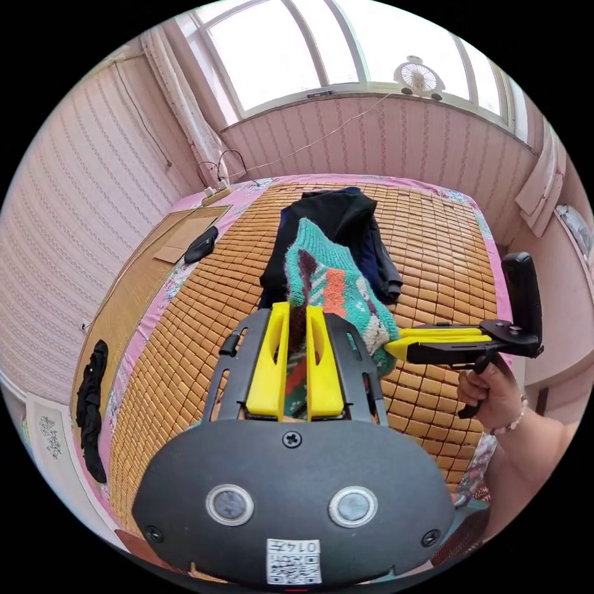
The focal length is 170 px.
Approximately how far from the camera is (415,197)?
0.497m

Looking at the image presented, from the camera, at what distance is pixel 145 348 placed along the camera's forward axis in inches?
19.19

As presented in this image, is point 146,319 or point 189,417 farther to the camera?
point 146,319

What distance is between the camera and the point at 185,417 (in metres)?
0.332

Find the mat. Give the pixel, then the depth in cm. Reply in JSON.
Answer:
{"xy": [445, 247], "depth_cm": 37.1}

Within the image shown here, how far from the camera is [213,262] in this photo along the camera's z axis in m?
0.593

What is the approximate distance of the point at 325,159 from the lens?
111.0 cm

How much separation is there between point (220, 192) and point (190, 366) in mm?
1035

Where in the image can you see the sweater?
(338, 291)

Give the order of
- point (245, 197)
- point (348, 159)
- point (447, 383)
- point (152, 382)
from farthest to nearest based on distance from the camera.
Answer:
1. point (348, 159)
2. point (245, 197)
3. point (152, 382)
4. point (447, 383)

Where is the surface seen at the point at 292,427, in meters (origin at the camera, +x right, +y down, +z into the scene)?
(-0.002, 0.042, 0.050)

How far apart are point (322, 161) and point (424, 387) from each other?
5.168ft

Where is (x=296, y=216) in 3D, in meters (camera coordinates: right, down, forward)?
(-0.006, -0.224, 0.425)

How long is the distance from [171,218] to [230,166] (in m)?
0.768

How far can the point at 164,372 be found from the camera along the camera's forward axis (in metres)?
0.415

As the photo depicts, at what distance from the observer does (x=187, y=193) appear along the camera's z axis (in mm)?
1372

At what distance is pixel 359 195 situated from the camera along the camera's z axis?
1.297 ft

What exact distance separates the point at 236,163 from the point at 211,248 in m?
1.366

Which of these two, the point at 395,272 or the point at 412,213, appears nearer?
the point at 395,272
